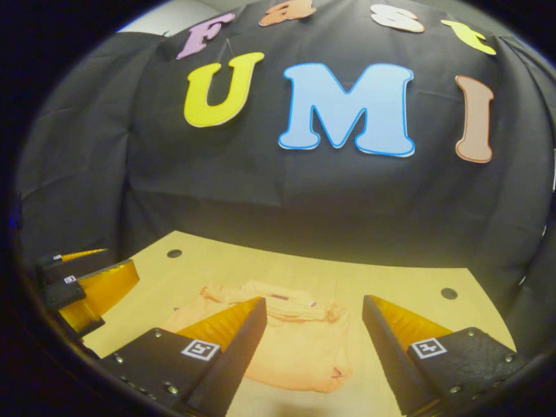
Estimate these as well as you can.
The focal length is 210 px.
Taking the shirt near (x=295, y=348) as the reference, the table near (x=414, y=292) is farther away by 10.2cm.
Between the spot at pixel (x=290, y=177) and the shirt near (x=295, y=348), the distance is 45.3cm.
The z-distance from the camera to the spot at pixel (x=230, y=118) is 54.2cm.
